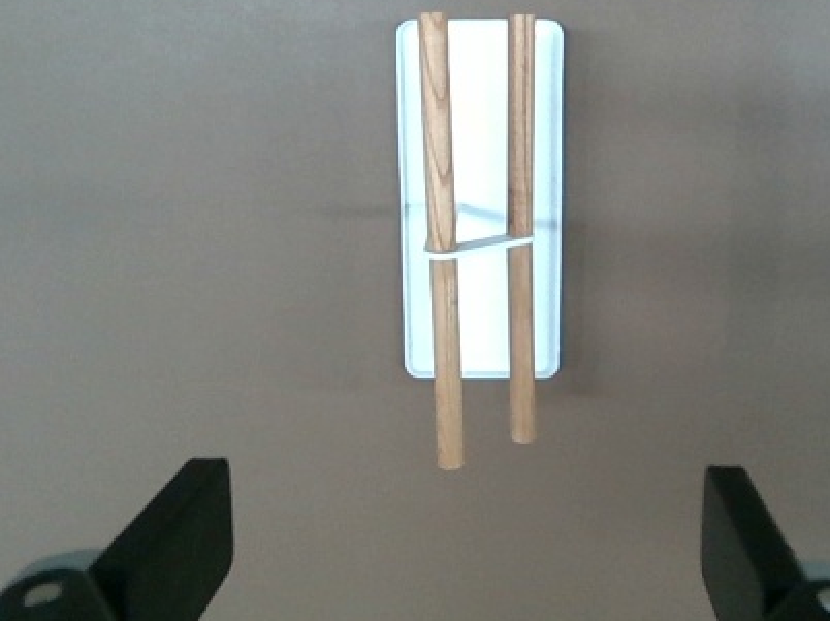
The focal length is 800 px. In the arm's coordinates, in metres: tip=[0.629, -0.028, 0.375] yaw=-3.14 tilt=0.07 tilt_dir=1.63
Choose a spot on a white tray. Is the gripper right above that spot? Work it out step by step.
White tray: pixel (477, 40)
Where the gripper would land: (497, 246)
Offset right in the image ≈ -0.012 m
Offset up in the image ≈ 0.113 m
Image right, in the arm's axes = (cos(yaw), sin(yaw)) = (cos(-3.14), sin(-3.14)) = (-1.000, -0.002)
Image up, in the arm's axes = (-sin(yaw), cos(yaw)) = (0.002, -1.000)
Move = offset right · image right + offset up · image up = -0.012 · (-1.000, -0.002) + 0.113 · (0.002, -1.000) = (0.012, -0.113) m
Goal = tip + move = (0.629, -0.028) + (0.012, -0.113) = (0.641, -0.141) m
Distance to move = √(0.012² + (-0.113)²) = 0.114 m
Lined up (within 0.02 m)? 0.114 ≥ 0.02, so no
